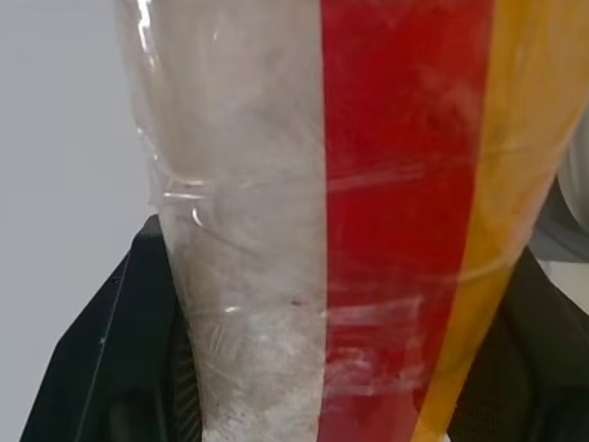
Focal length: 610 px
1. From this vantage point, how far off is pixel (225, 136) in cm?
6.0cm
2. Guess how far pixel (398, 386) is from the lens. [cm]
7.1cm
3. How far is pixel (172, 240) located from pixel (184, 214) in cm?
0.5cm
